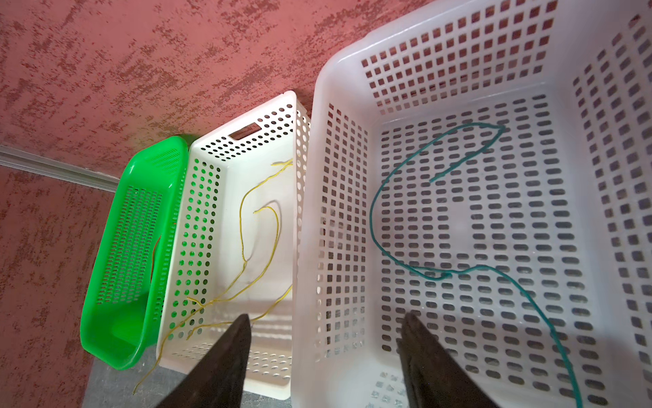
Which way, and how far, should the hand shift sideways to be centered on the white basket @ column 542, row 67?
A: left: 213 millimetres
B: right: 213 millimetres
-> B
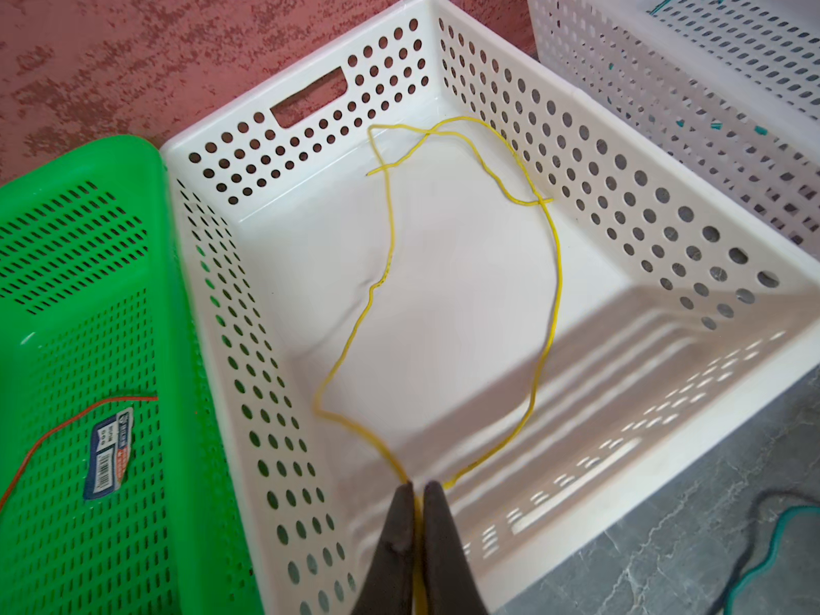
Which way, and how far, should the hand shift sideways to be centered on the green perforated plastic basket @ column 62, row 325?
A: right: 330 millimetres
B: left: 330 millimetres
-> B
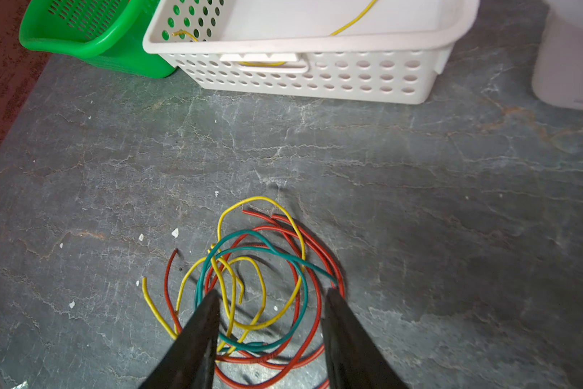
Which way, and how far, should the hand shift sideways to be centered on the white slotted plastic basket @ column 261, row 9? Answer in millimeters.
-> left: 11 millimetres
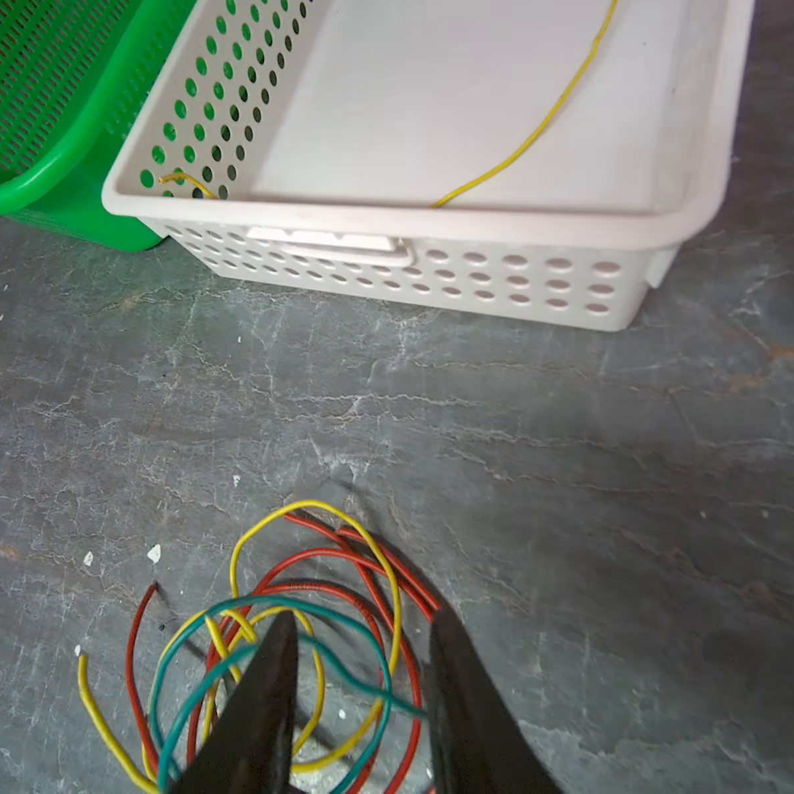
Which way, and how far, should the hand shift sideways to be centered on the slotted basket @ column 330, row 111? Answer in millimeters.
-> left: 20 millimetres
